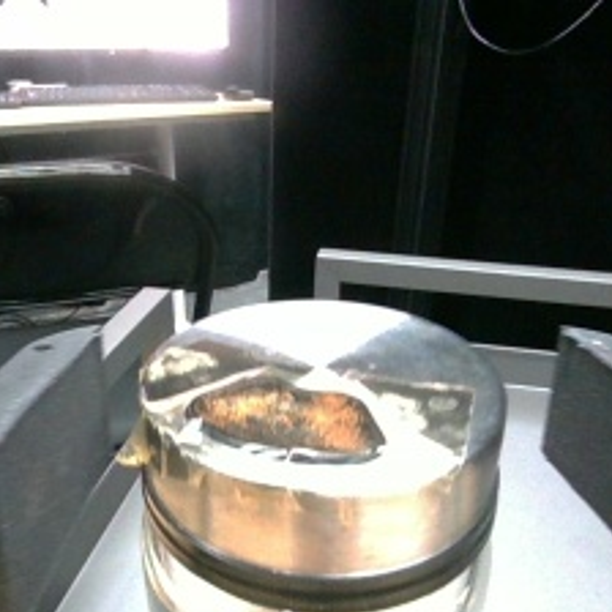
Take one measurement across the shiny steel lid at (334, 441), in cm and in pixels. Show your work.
True size ≈ 4.0 cm
Opposite edges: (145, 417), (495, 462)
Size in pixels = sqrt((495 - 145)^2 + (462 - 417)^2) = 353 px
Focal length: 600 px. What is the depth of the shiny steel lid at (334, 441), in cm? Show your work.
Distance = focal length * true size / size in pixels = 600 * 4.0 / 353 = 6.8 cm
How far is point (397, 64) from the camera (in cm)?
107.8
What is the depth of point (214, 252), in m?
0.765
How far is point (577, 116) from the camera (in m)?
0.957
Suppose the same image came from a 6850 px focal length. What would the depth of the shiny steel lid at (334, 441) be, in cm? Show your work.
Distance = focal length * true size / size in pixels = 6850 * 4.0 / 353 = 77.6 cm
